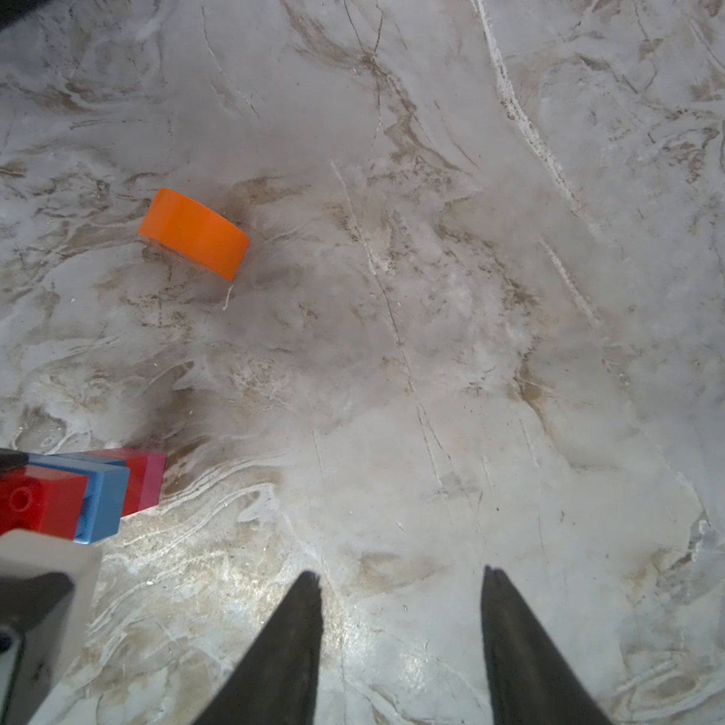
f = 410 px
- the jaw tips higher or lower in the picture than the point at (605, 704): higher
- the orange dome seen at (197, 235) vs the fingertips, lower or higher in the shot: higher
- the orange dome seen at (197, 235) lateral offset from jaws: left: 13.3 cm
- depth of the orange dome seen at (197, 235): 25.7 cm
